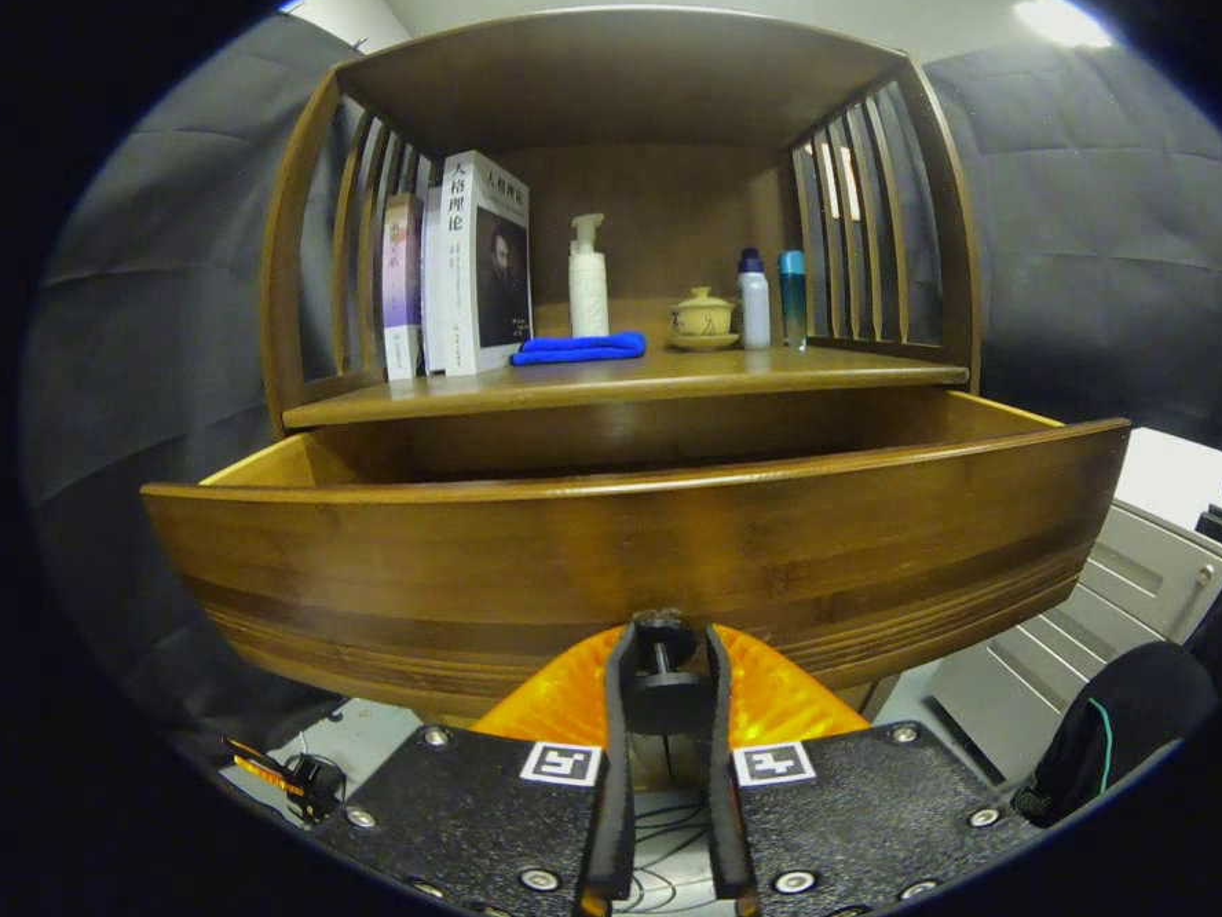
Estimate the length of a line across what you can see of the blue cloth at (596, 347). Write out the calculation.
Actual size ≈ 14.2 cm
Edges: (513, 355), (646, 343)
Size in the image = √((646 - 513)² + (355 - 343)²) = 134 px
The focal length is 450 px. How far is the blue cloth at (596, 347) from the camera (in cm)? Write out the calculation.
Distance = focal length × actual size / size in the image = 450 × 14.2 / 134 = 47.7 cm
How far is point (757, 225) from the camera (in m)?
0.586
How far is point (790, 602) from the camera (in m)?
0.150
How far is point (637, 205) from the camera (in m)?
0.556
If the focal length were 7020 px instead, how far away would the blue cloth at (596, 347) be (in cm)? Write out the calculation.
Distance = focal length × actual size / size in the image = 7020 × 14.2 / 134 = 743.9 cm
